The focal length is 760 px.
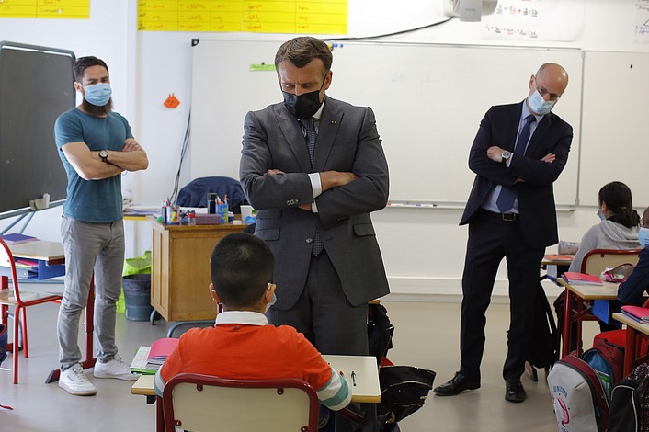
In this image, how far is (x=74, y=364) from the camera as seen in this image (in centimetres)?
407

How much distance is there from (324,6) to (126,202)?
232cm

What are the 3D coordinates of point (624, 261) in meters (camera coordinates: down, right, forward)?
(0.24, 1.59, 4.06)

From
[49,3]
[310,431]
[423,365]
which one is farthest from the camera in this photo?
[49,3]

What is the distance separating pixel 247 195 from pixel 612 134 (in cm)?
484

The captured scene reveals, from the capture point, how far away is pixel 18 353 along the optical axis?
4.63m

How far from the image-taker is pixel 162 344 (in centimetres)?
241

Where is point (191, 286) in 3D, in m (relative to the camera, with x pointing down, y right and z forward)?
(0.45, -0.85, 4.87)

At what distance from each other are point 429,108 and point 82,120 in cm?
336

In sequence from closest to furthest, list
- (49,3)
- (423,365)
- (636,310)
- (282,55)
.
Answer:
(282,55) < (636,310) < (423,365) < (49,3)

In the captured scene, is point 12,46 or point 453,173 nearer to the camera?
point 12,46

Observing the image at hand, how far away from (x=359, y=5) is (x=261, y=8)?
32.6 inches

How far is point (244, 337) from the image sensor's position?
186 centimetres

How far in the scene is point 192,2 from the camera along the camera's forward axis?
6.37 metres

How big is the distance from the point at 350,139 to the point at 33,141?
333 cm

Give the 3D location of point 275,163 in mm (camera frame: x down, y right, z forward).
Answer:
(-182, -169, 2618)

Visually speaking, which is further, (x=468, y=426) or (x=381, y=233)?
(x=381, y=233)

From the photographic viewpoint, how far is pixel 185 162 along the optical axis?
21.2 feet

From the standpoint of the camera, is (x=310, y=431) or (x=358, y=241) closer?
(x=310, y=431)

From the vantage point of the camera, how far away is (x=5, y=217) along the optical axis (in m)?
4.70

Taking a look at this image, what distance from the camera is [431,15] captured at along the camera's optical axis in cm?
644

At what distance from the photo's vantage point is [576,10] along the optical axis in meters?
6.42

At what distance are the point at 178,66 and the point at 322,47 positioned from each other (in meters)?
4.21
